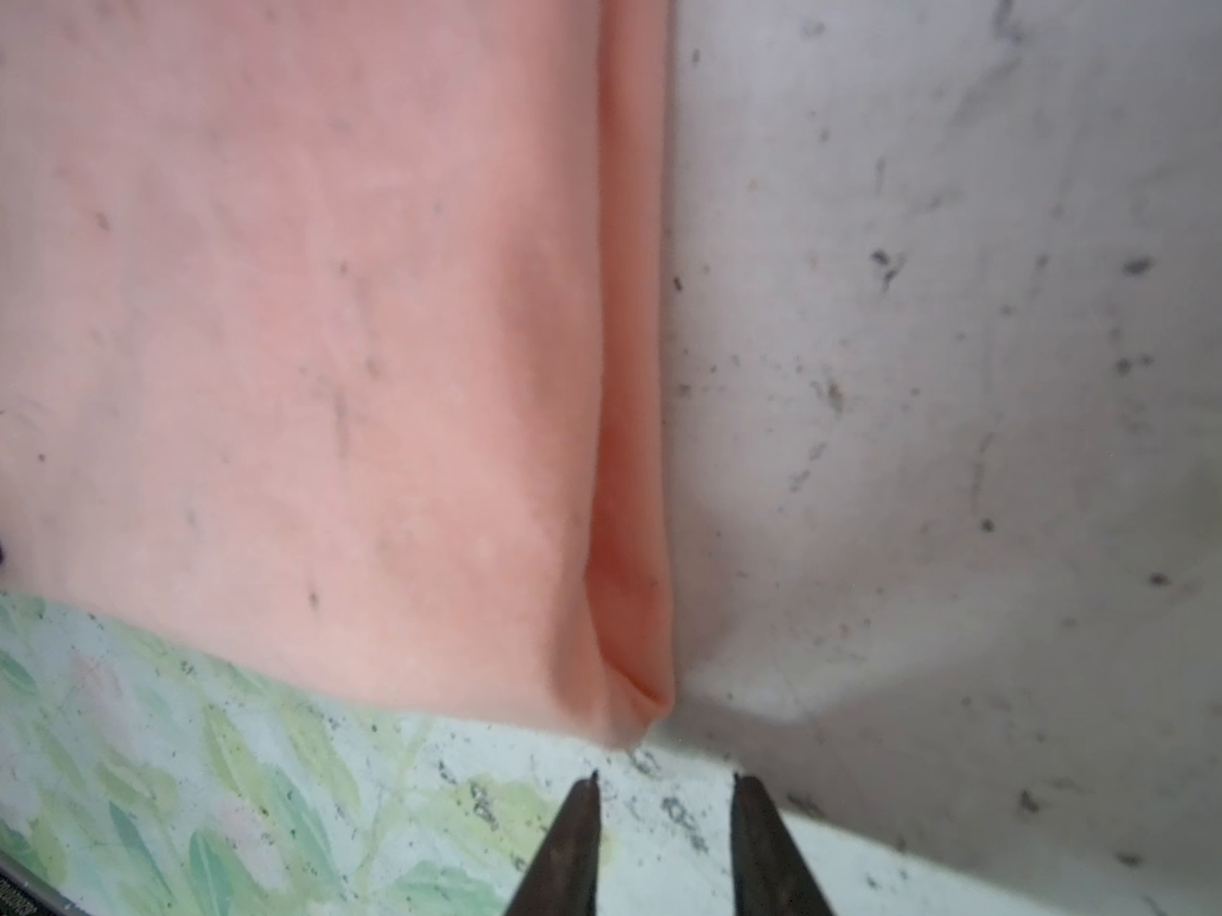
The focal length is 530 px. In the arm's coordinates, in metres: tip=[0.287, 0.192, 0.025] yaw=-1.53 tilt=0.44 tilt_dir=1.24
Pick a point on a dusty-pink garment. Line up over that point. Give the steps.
Dusty-pink garment: at (291, 229)
Going straight down, the gripper lands at: (686, 755)
Gap right in the picture ≈ -0.052 m
Gap up in the picture ≈ 0.088 m
Picture right, in the arm's axes = (cos(yaw), sin(yaw)) = (cos(-1.53), sin(-1.53)) = (0.041, -0.999)
Picture up, in the arm's axes = (-sin(yaw), cos(yaw)) = (0.999, 0.041)
Move = gap right × picture right + gap up × picture up = -0.052 × (0.041, -0.999) + 0.088 × (0.999, 0.041) = (0.086, 0.056) m
Target = tip + move = (0.287, 0.192) + (0.086, 0.056) = (0.373, 0.248) m
Distance to move = √(0.086² + 0.056²) = 0.103 m
Lined up to begin with (within 0.02 m)? 0.103 ≥ 0.02, so no
